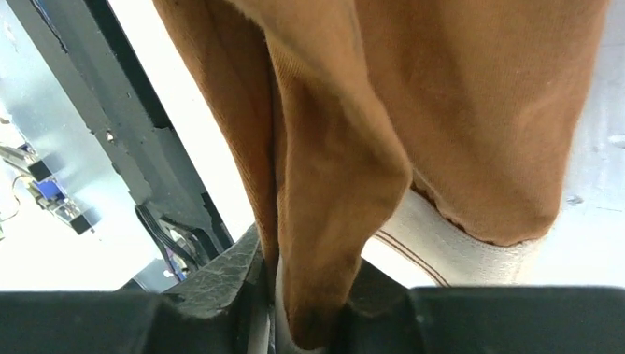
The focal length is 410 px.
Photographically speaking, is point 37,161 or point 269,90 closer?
point 269,90

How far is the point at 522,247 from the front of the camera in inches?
4.67

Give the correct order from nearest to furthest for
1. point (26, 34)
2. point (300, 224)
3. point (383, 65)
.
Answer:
point (300, 224) → point (383, 65) → point (26, 34)

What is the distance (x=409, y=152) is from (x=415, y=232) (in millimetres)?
40

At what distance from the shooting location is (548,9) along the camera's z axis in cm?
8.1

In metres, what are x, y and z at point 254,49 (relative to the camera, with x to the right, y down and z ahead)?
(-0.012, -0.027, 0.084)

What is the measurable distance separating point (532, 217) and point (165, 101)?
0.194 m

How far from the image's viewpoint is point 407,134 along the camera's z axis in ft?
0.353

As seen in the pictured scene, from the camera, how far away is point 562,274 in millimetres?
124

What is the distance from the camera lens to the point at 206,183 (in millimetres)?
259

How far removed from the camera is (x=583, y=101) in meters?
0.091

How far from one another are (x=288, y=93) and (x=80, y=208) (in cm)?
74.7

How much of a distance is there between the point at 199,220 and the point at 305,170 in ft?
0.860

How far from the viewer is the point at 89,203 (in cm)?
60.3

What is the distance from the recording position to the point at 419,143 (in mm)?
108

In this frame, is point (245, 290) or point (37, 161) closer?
point (245, 290)

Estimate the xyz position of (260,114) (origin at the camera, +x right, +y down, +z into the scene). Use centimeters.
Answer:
(-1.2, -1.4, 8.9)

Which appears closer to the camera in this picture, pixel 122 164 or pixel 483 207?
pixel 483 207

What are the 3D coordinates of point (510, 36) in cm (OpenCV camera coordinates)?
(4.2, -3.0, 8.7)

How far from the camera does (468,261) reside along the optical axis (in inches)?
5.17

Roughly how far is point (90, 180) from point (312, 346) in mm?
496

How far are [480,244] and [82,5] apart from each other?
246 mm

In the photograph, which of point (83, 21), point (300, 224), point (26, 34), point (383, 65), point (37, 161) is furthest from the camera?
point (37, 161)
